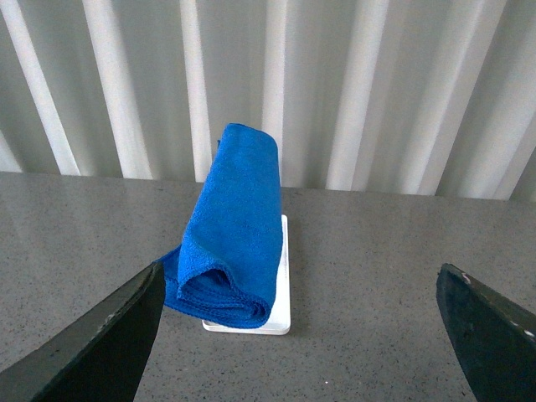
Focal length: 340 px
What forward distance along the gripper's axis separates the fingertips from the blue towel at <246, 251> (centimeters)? ~16.6 centimeters
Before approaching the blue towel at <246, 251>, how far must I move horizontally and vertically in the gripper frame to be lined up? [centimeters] 2.8 centimeters to the left, then 11.9 centimeters down
